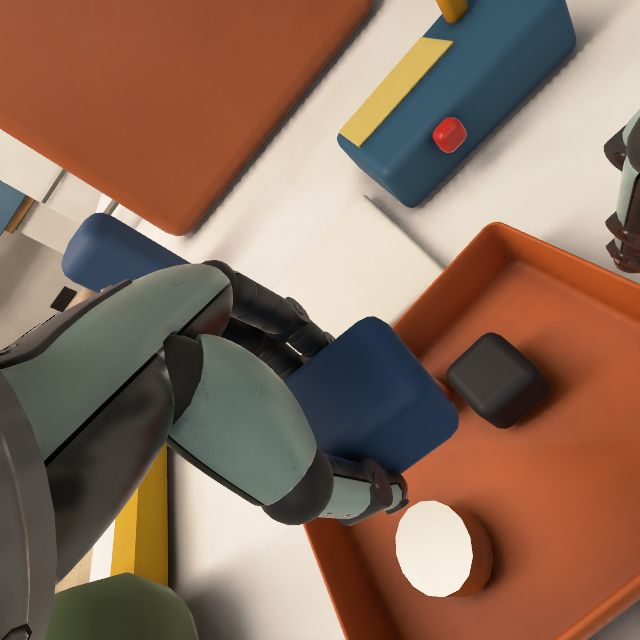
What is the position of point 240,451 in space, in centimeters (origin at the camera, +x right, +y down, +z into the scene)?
(-1.6, 2.6, 7.7)

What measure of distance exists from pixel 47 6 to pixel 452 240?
745 mm

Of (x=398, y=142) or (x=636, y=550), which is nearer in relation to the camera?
(x=636, y=550)

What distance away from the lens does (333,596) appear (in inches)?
9.83

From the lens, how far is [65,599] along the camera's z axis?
30.4 cm

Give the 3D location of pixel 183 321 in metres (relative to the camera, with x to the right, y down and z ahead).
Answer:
(-0.029, 0.000, 0.083)

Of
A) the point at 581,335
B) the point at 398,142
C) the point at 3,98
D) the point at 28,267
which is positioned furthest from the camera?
the point at 28,267

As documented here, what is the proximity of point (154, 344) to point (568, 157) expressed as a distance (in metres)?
0.388

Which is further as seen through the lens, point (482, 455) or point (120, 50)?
point (120, 50)

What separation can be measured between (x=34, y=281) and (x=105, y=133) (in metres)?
3.616

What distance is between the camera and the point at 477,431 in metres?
0.285

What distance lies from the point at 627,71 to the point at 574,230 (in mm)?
160

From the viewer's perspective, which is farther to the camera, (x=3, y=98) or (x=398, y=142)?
(x=3, y=98)

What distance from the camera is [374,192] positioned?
0.510 metres

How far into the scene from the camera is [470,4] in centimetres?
42.6

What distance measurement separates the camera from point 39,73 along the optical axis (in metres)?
0.671

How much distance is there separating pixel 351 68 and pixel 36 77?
1.812 feet

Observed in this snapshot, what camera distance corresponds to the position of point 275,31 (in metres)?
0.734

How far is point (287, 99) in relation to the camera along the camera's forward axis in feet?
2.670

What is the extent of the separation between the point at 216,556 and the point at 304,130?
28.04 inches

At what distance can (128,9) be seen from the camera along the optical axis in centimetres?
65.6

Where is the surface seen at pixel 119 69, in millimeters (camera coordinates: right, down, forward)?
(-357, -447, 699)

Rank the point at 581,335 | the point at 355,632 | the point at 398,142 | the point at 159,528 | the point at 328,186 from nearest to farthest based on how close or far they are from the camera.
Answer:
the point at 355,632 < the point at 581,335 < the point at 398,142 < the point at 159,528 < the point at 328,186
